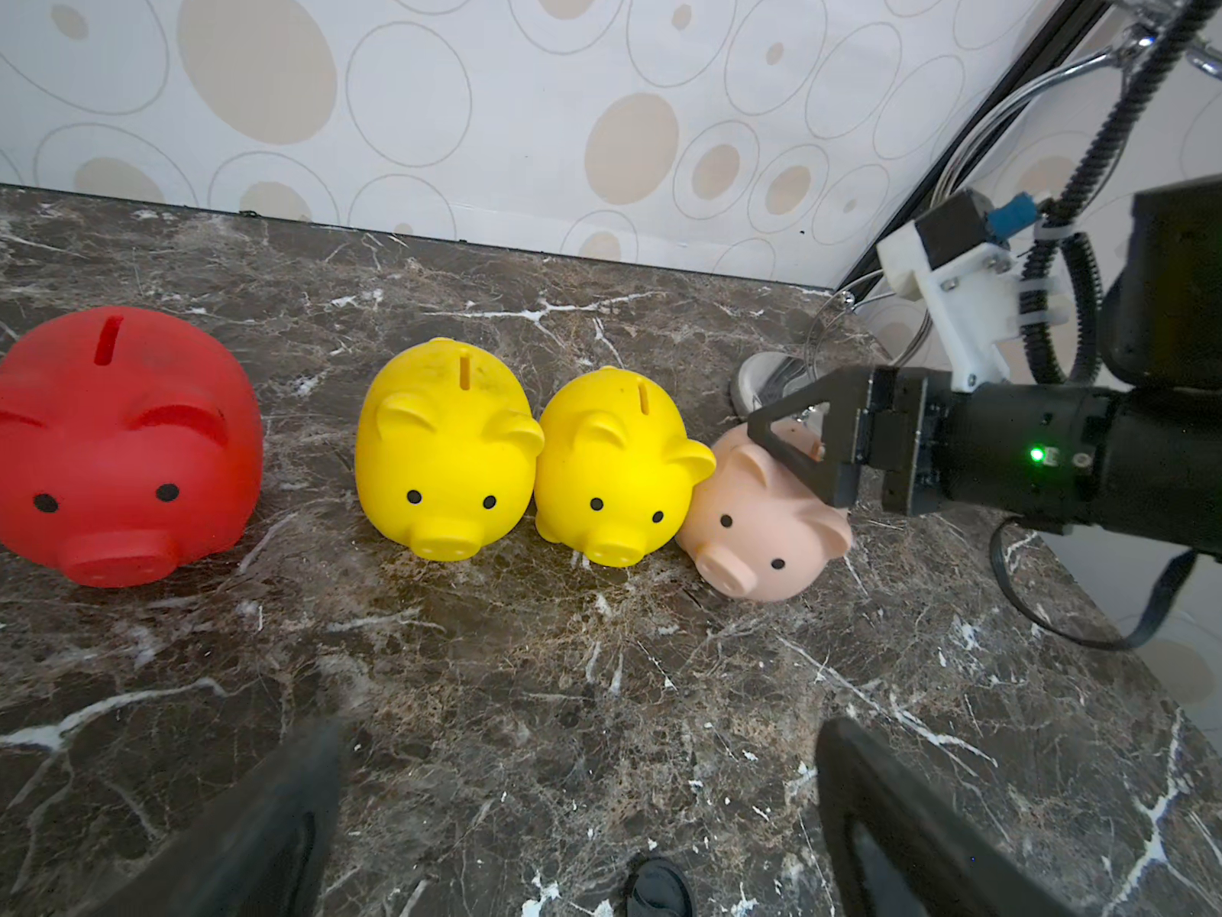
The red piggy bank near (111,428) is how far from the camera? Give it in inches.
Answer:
About 7.7 inches
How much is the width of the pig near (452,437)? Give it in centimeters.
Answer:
About 9.2 centimeters
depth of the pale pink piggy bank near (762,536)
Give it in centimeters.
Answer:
About 31.3 centimeters
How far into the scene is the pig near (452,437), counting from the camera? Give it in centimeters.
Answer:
About 24.8 centimeters
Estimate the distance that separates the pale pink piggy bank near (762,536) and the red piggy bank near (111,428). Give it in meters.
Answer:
About 0.319 meters
